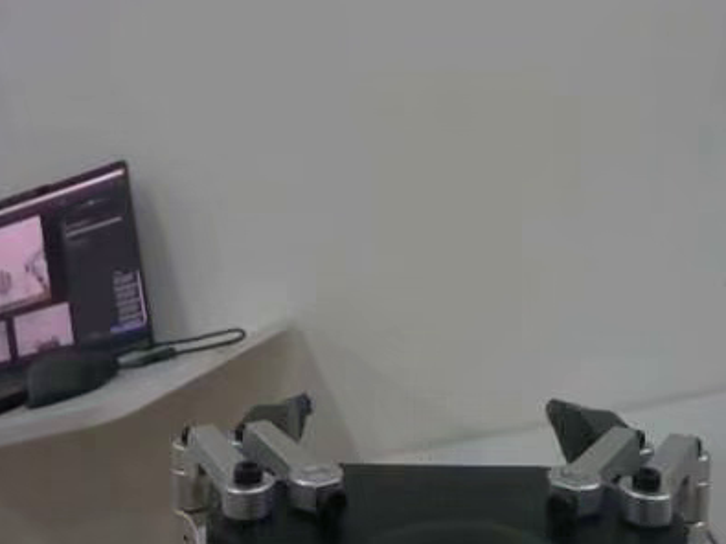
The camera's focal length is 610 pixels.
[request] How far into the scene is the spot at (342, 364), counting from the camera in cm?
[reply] about 81.0 centimeters
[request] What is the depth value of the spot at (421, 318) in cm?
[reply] about 77.0 centimeters
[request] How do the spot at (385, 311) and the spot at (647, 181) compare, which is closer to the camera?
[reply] the spot at (647, 181)
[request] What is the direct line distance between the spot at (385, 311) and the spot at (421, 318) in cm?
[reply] about 4.9 centimeters
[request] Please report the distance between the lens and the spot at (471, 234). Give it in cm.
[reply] about 74.0 centimeters
